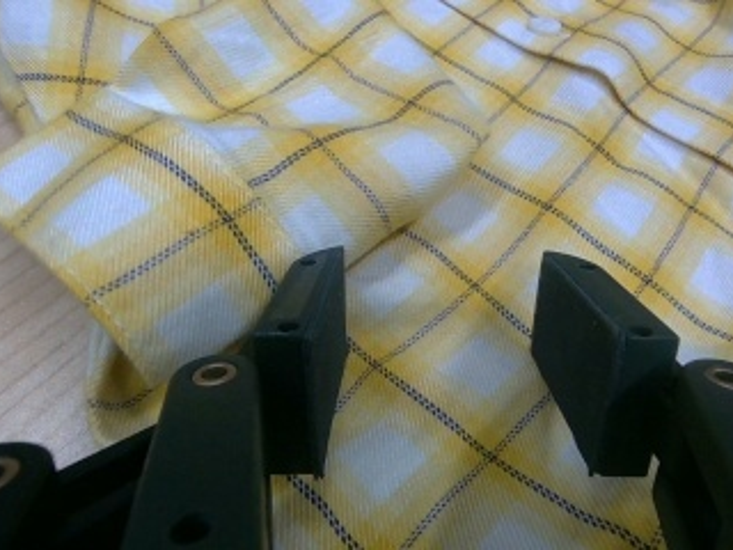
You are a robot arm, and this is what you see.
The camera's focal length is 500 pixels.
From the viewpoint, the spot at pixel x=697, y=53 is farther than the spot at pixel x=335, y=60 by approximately 26 mm.
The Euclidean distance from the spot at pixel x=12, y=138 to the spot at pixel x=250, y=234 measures 88 mm.
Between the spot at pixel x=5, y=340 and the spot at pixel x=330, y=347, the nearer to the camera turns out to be the spot at pixel x=330, y=347.
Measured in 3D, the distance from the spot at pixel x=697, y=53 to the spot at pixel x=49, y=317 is 201 mm.
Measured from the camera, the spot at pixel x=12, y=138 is 135 mm away.
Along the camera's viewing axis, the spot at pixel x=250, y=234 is 92 mm out.
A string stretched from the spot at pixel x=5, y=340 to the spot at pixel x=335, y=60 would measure 100 mm.
